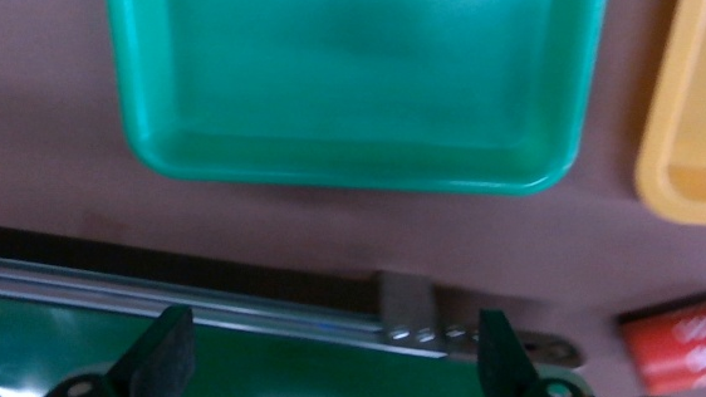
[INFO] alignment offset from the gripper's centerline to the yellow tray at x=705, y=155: right: 21.3 centimetres and up: 3.9 centimetres
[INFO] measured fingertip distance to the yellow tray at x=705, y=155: 25.2 centimetres
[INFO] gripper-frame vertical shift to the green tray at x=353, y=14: up: 11.9 centimetres
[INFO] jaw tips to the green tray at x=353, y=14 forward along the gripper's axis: 11.9 centimetres
